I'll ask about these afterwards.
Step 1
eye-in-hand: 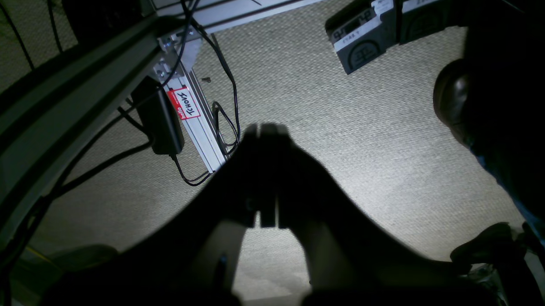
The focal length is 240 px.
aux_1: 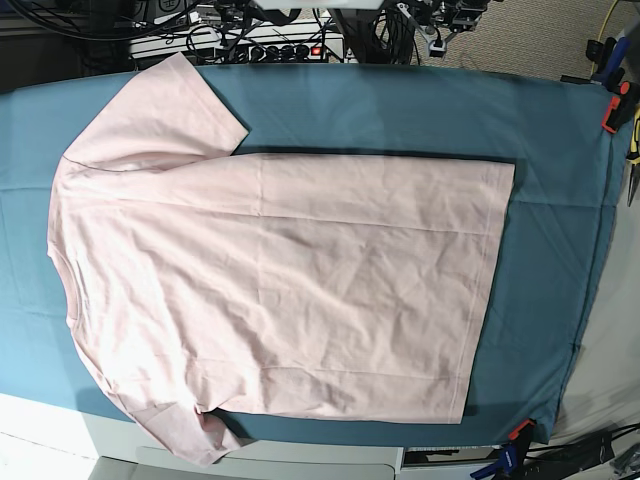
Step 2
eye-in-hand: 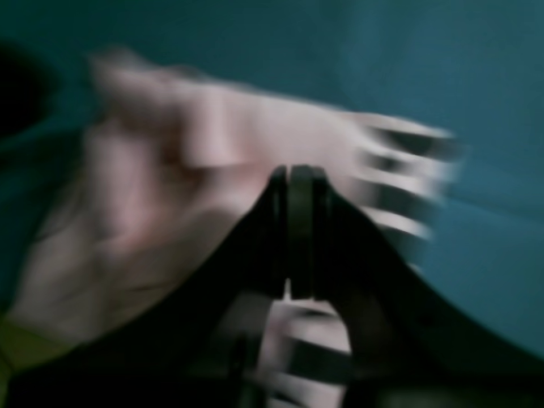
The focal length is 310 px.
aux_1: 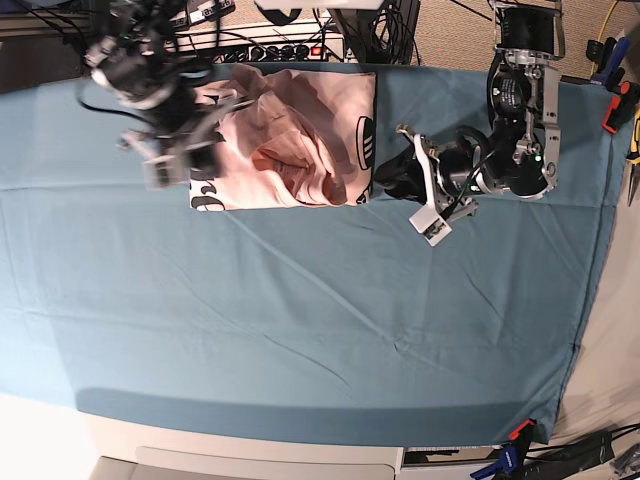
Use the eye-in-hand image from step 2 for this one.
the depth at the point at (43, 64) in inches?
10.4 in.

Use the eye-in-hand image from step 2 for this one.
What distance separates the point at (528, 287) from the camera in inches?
7.1 in.

